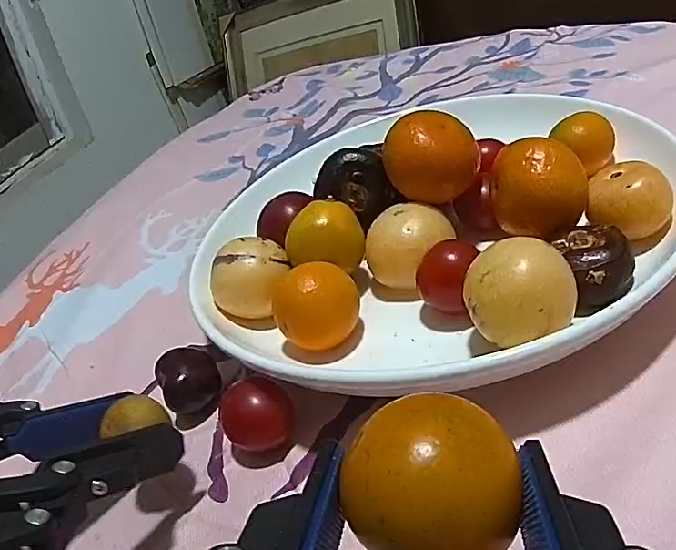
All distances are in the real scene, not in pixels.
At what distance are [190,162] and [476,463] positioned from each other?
0.53m

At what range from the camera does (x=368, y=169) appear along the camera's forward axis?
0.27 m

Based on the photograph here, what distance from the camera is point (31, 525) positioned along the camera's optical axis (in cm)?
12.2

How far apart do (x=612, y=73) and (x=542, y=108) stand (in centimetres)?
17.1

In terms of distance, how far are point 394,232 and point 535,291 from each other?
3.23 inches

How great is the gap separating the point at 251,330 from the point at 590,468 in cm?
16.1

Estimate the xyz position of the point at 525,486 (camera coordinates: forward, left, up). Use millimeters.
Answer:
(100, -36, -42)

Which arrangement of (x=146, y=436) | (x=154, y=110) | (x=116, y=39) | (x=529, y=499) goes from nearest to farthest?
(x=529, y=499), (x=146, y=436), (x=116, y=39), (x=154, y=110)

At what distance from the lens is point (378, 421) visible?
4.28 inches

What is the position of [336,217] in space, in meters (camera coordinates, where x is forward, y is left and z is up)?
(0.251, 0.001, 0.026)

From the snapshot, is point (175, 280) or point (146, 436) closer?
point (146, 436)

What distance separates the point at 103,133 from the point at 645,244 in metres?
1.51

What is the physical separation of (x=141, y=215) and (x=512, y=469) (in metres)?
0.42

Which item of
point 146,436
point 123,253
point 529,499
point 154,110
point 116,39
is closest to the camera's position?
point 529,499

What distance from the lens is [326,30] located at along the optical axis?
1.45m

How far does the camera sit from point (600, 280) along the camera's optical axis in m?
0.19

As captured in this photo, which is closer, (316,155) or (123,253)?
(316,155)

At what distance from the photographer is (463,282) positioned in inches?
8.44

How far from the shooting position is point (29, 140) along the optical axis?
134.9 centimetres

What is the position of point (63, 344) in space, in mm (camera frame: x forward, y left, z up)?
(345, 188, -43)

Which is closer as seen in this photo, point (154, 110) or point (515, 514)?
point (515, 514)

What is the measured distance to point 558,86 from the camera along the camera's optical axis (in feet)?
1.44

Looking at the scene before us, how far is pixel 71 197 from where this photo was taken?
1383mm
